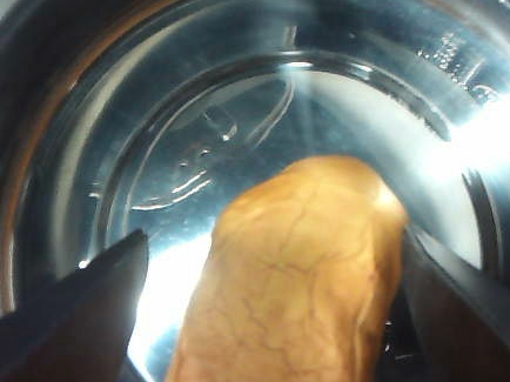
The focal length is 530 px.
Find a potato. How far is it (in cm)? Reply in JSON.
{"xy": [288, 310], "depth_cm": 11.4}
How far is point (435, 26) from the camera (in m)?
0.165
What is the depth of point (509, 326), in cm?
8.2
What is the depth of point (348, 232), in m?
0.120
